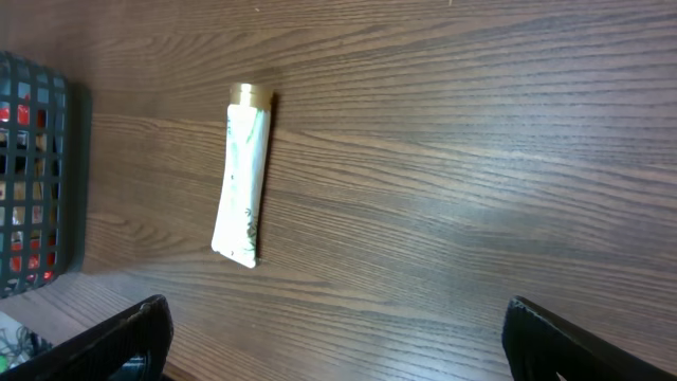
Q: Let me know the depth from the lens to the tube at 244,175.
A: 393 mm.
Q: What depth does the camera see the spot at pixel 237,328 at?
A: 437 mm.
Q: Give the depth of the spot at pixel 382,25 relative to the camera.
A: 362 mm.
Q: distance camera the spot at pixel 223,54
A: 458 mm.
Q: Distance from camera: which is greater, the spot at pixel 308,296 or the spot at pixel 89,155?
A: The spot at pixel 89,155.
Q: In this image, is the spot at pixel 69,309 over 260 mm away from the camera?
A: Yes.
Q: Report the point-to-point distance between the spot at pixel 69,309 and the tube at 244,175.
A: 482 mm.
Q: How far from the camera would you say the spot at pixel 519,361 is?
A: 87 mm.
